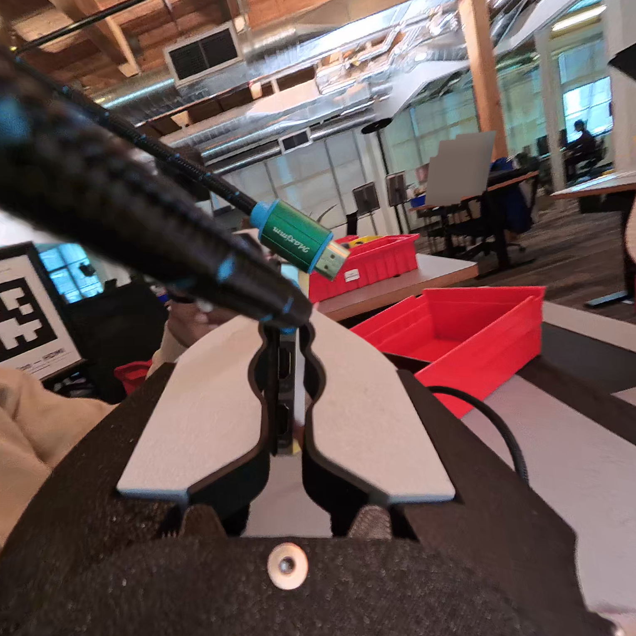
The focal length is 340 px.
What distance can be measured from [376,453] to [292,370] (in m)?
0.06

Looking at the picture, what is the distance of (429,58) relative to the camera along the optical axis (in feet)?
16.24

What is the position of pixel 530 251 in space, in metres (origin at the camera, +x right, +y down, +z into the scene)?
(2.275, -0.702, 3.889)

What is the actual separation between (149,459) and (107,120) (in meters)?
0.13

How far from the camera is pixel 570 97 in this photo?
5.04 m

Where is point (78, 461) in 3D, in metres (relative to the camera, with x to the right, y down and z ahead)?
(-0.049, 0.029, 0.062)

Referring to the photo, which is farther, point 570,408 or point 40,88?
point 570,408

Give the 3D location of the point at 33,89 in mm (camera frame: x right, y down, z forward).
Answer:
(-42, -33, 47)

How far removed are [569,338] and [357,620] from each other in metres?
0.64

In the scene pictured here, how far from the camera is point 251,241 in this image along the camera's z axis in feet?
0.74

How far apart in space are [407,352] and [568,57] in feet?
20.67

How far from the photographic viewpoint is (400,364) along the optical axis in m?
0.49

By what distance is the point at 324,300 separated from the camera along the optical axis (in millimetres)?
1070

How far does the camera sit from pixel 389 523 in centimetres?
5.8

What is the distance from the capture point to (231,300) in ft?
0.23

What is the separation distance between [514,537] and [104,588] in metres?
0.07

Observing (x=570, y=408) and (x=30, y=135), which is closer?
(x=30, y=135)

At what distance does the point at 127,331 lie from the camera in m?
1.19

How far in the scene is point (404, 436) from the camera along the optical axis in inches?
2.99
